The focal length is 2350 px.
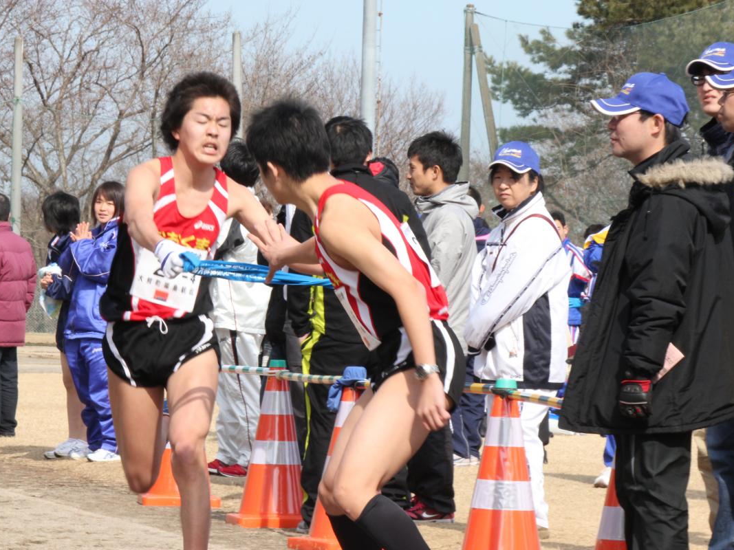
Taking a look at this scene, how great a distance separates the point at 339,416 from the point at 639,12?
4681 centimetres

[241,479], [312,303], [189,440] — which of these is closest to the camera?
[189,440]

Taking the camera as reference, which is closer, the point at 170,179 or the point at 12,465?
the point at 170,179

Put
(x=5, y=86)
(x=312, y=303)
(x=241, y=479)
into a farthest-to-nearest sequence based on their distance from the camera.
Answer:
(x=5, y=86) > (x=241, y=479) > (x=312, y=303)

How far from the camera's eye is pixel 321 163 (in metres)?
8.83

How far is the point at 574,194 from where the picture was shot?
104ft

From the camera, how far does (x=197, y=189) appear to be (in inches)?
433

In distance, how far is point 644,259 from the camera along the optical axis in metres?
8.65

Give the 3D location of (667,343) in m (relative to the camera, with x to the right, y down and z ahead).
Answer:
(1.09, 0.25, 8.57)

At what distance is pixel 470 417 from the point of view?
66.0ft

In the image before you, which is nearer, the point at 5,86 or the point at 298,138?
the point at 298,138

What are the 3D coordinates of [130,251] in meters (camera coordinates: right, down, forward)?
(-1.09, -0.11, 10.79)

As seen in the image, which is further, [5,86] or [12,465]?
[5,86]

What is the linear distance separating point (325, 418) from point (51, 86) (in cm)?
5606

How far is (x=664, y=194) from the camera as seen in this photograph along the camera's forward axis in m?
8.81

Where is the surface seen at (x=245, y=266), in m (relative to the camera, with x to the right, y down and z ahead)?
(-0.51, -0.04, 9.95)

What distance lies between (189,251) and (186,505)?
43.6 inches

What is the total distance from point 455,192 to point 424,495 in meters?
2.76

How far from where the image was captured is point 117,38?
220ft

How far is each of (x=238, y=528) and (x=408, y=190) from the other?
62542 mm

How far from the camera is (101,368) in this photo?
751 inches

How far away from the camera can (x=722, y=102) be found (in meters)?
9.94

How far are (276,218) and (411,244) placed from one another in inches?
283
